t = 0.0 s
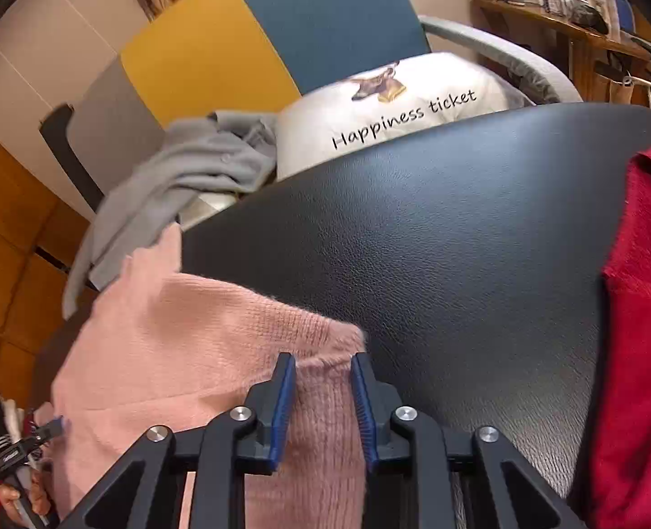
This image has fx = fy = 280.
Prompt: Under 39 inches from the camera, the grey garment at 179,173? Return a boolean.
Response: true

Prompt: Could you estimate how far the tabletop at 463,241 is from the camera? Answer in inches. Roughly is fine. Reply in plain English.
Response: 6 inches from the camera.

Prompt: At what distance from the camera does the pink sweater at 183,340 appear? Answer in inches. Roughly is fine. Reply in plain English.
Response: 8 inches, roughly.

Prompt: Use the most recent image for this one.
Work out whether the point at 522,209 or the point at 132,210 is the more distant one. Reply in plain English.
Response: Probably the point at 132,210.

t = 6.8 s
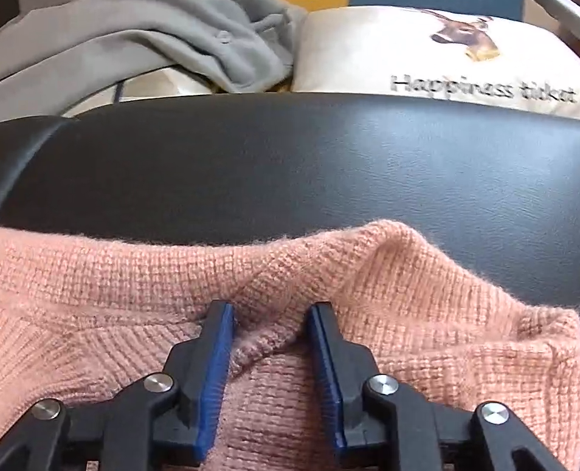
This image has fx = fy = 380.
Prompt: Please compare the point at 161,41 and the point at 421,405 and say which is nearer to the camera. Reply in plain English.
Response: the point at 421,405

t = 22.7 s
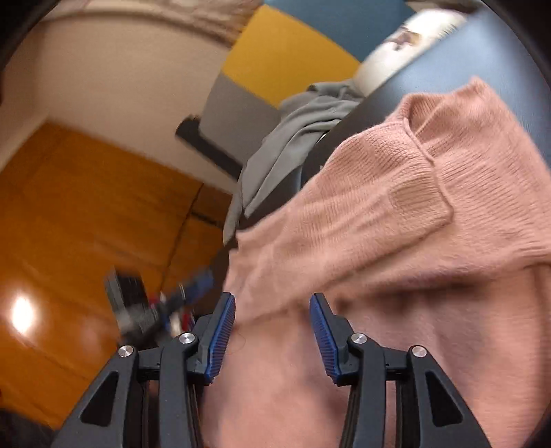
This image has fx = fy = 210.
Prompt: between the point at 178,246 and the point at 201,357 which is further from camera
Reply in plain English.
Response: The point at 178,246 is deeper.

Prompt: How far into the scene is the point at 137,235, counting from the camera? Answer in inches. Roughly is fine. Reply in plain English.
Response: Depth: 43 inches.

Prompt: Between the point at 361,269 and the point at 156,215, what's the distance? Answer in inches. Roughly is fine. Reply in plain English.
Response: It's about 54 inches.

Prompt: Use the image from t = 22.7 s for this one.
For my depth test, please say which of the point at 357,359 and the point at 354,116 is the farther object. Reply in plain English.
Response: The point at 354,116 is further away.

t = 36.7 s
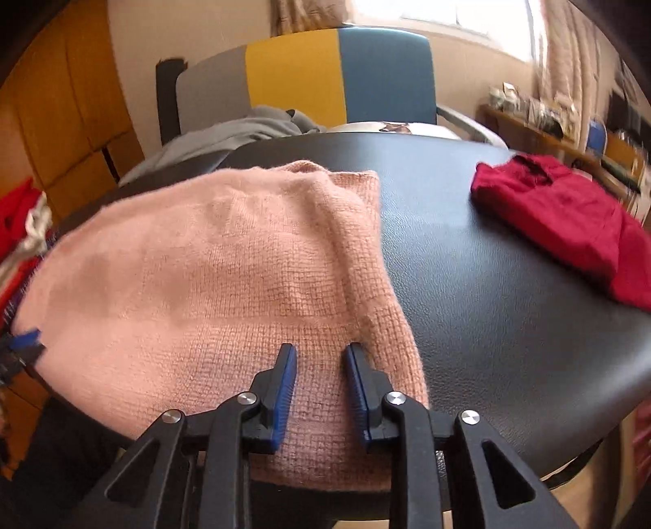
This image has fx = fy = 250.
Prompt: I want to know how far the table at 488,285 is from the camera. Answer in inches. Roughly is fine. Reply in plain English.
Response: It's about 6 inches away.

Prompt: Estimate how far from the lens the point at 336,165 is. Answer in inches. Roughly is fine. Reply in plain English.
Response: The camera is 13 inches from the point at 336,165.

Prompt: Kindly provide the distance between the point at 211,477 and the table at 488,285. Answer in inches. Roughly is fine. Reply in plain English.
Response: About 8 inches.

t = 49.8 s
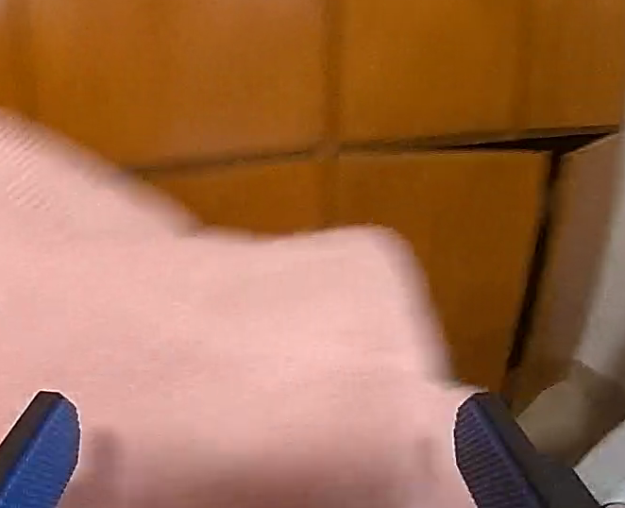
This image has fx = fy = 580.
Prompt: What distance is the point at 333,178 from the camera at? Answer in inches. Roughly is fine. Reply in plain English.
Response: Maybe 30 inches.

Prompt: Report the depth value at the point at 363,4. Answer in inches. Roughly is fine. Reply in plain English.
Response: 27 inches, roughly.

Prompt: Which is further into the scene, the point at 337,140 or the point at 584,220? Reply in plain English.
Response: The point at 584,220, by depth.

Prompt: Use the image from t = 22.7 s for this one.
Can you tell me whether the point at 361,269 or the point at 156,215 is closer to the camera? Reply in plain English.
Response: The point at 361,269 sits closer.

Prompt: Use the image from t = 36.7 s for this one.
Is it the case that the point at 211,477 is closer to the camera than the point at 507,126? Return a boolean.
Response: true

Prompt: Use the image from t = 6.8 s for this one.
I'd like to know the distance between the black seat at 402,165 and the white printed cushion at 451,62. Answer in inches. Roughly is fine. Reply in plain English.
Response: Looks like 12 inches.

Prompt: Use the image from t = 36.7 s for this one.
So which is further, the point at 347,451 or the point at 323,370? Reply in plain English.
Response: The point at 323,370 is further.

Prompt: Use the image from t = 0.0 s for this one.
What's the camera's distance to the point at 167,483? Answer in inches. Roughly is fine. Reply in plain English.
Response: Somewhere near 2 inches.

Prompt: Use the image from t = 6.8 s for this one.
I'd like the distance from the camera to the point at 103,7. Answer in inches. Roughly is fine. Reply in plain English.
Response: Depth: 18 inches.

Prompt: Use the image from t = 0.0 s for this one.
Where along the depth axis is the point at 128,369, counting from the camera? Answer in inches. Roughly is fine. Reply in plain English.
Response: Maybe 8 inches.

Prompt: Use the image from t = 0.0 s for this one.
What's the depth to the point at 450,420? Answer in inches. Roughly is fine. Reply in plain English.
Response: Maybe 4 inches.

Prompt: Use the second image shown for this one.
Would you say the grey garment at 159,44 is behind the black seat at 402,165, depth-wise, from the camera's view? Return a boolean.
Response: true

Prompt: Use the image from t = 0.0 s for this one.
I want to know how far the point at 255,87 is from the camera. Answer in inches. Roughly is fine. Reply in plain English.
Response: Looks like 23 inches.

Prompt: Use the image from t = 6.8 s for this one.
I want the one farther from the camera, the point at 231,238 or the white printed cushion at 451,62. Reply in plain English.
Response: the white printed cushion at 451,62

